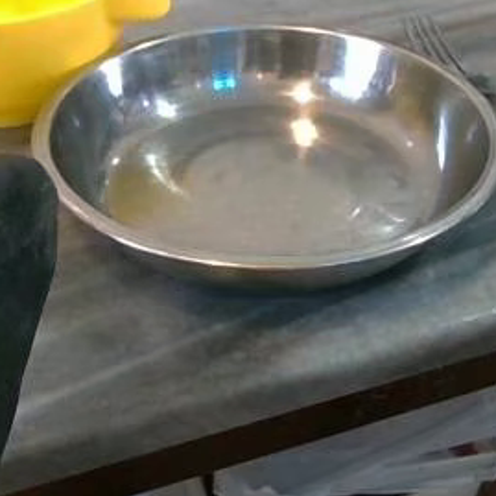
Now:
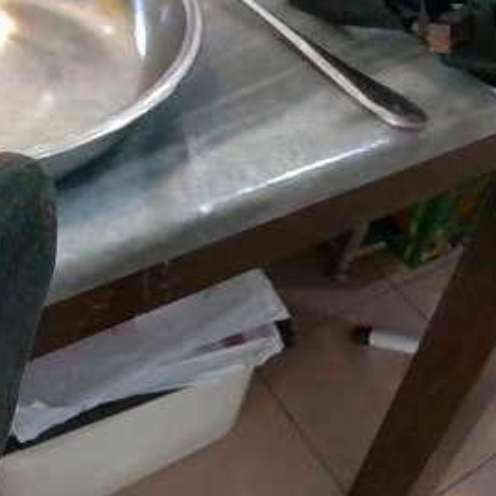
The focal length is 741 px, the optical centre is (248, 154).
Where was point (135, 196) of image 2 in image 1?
[443, 295]
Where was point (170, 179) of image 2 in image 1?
[474, 281]
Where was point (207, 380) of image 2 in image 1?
[433, 489]
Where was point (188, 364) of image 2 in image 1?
[415, 469]
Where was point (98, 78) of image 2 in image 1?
[397, 185]
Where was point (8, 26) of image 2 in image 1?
[313, 133]
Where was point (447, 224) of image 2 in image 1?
out of view
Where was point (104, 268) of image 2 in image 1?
[417, 360]
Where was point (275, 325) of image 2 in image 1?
out of view
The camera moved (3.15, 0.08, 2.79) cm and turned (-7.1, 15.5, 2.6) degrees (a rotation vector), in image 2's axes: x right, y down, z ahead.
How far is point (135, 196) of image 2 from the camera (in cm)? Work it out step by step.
Same point in image 1: (443, 295)
Lens distortion: small
With the camera's turn undone = (443, 295) rotated by (7.1, -15.5, -2.6) degrees = (241, 194)
Parallax in x = 241 − 135 = 106 px
Pixels from centre = 241 − 248 = -7 px
Depth = (focal length × move right − pixels from centre × move ahead) ÷ parallax = (741 × 3.15 − (-7) × 2.79) ÷ 106 = (2334.15 − (-19.53)) ÷ 106 = 2353.68 ÷ 106 = 22.2 cm
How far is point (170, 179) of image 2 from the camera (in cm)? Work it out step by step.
Same point in image 1: (474, 281)
Lens distortion: small
With the camera's turn undone = (474, 281) rotated by (7.1, -15.5, -2.6) degrees = (268, 179)
Parallax in x = 268 − 170 = 98 px
Pixels from centre = 268 − 248 = 20 px
Depth = (focal length × move right − pixels from centre × move ahead) ÷ parallax = (741 × 3.15 − 20 × 2.79) ÷ 98 = (2334.15 − 55.8) ÷ 98 = 2278.35 ÷ 98 = 23.2 cm
